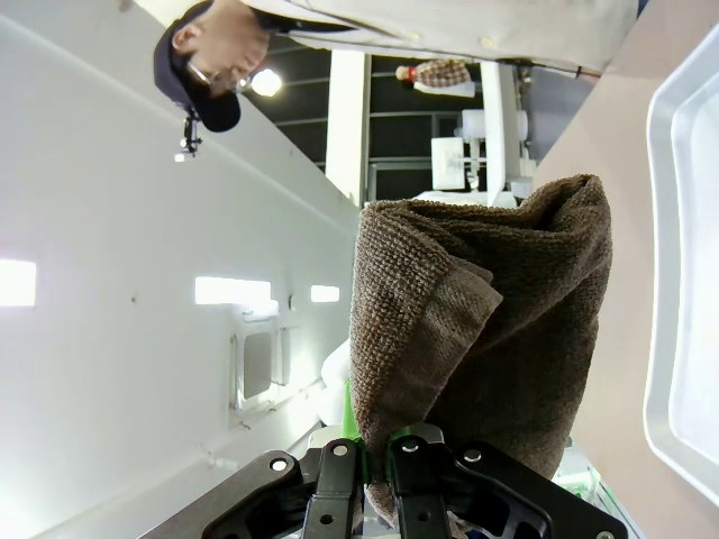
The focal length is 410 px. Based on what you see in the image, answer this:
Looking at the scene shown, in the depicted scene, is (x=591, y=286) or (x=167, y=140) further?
(x=167, y=140)

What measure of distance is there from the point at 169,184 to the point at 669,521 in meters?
2.510

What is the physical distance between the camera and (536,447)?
0.130 meters

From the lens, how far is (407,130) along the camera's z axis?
5.398m

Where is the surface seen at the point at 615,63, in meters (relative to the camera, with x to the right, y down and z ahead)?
(0.356, -0.299, 0.436)

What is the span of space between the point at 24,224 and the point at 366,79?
194.86 inches

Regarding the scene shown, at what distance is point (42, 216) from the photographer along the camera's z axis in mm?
1343

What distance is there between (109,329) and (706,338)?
2.132 meters

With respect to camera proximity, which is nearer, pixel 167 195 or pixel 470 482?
pixel 470 482

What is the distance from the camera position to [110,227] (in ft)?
5.769

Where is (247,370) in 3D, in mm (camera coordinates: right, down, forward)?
(-858, 705, 3021)

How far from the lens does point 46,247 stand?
54.01 inches

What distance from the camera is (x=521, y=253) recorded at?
0.110m

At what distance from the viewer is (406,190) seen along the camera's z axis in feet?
18.041

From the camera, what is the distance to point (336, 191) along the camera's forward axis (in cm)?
512.8

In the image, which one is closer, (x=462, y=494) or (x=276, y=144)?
(x=462, y=494)

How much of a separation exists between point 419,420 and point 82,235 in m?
1.960

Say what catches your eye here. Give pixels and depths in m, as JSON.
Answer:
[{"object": "hanging brown towel", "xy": [483, 326], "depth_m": 0.106}, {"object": "silver metal tray", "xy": [674, 372], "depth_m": 0.315}]
